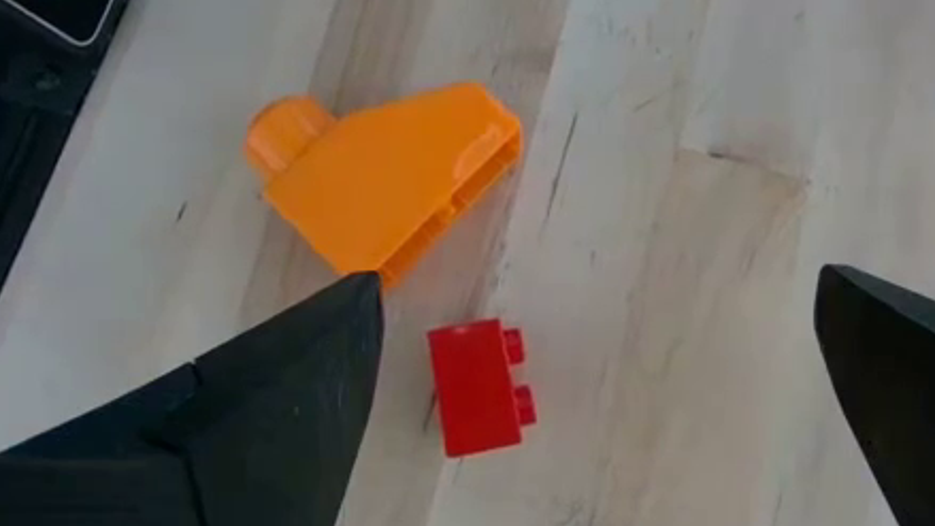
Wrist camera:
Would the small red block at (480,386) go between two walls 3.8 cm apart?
yes
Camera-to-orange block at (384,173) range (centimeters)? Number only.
18.6
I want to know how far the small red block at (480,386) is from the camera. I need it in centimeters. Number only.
17.6
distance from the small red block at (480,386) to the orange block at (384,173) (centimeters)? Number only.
6.1
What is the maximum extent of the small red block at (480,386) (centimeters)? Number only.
3.2
